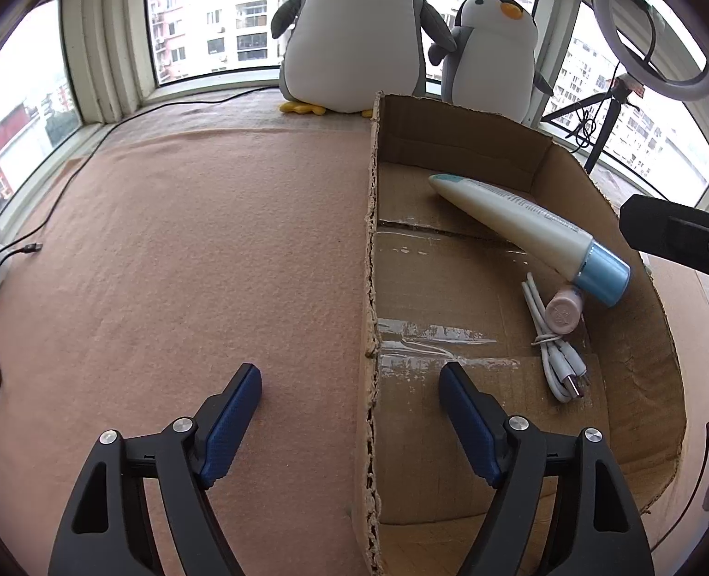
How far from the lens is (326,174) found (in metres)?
0.207

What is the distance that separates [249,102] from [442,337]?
37.7 cm

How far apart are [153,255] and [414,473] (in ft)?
0.632

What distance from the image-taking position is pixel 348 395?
0.389ft

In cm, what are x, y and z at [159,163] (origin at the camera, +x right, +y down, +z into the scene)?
(-19.3, -12.5, 21.2)

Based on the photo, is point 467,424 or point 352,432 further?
point 352,432

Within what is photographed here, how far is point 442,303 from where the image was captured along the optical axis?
5.73 inches

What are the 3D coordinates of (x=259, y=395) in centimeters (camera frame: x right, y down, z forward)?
(-4.1, 4.6, 11.0)

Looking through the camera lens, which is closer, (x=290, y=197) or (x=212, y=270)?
(x=212, y=270)

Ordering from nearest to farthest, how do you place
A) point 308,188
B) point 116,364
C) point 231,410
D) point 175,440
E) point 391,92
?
point 175,440 < point 231,410 < point 116,364 < point 308,188 < point 391,92

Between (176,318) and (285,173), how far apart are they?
0.446 feet

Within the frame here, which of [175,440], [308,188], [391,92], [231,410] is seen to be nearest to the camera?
[175,440]

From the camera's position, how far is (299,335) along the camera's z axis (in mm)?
132

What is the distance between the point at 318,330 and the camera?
0.443 ft

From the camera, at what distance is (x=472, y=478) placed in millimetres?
94

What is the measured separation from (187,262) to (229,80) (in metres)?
0.380

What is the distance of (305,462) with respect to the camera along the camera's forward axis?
3.96 inches

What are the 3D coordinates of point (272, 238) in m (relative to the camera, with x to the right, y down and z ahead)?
(-0.050, -0.030, 0.165)

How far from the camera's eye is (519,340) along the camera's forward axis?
13.5 centimetres

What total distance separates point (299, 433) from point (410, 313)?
0.258 feet

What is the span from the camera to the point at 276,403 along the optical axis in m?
0.113

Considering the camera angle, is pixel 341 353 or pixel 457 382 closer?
pixel 457 382

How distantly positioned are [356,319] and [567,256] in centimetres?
11.5
